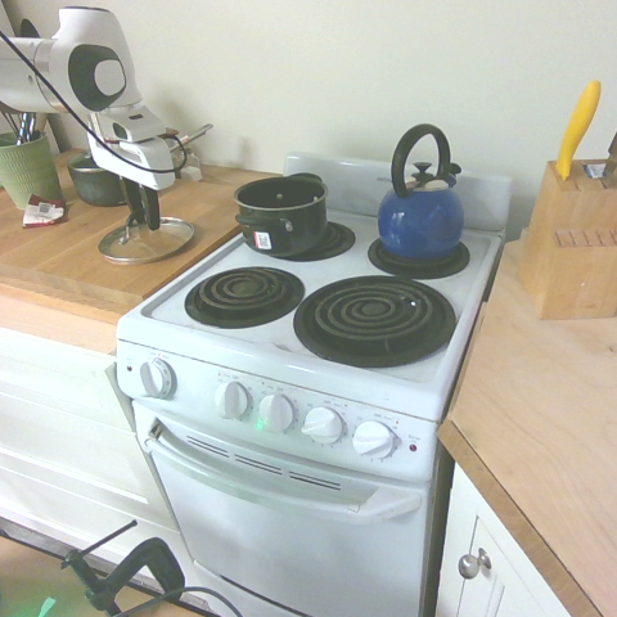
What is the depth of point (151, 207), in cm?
87.6
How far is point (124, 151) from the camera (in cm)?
81.8
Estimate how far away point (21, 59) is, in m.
0.65
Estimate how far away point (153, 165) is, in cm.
78.6
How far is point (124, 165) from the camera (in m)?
0.83
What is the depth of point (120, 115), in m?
0.77
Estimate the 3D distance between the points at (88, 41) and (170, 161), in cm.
18.9
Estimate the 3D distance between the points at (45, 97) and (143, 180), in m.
0.18
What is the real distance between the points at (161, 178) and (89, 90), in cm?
16.0
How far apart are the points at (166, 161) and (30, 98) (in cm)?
19.0
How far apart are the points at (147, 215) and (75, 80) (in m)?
0.26
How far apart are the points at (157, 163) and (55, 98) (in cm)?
15.6
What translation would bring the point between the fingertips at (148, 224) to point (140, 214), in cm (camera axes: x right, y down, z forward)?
-1.5, -1.9, 0.2
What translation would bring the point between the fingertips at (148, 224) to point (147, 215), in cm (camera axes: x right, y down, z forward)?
1.5, -0.9, -3.8
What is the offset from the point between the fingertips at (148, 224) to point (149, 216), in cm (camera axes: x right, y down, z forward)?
1.9, -0.7, -3.7
